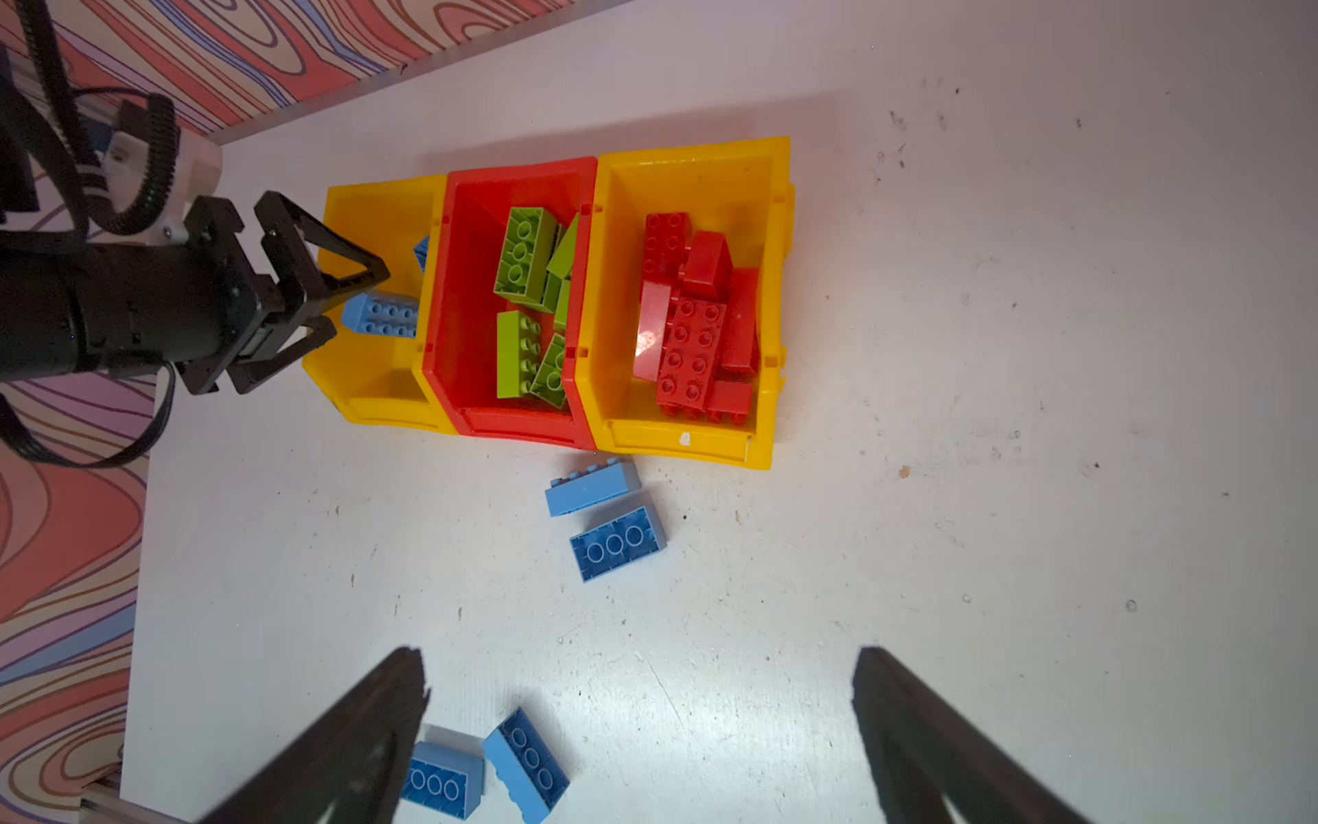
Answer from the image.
The distance between the lens and the light blue lego @ column 446, row 774 is 360 millimetres.
The z-distance from the camera to the yellow bin @ column 725, row 184 is 295 millimetres.
Width-wise, the yellow bin @ column 725, row 184 comes in at 119 millimetres.
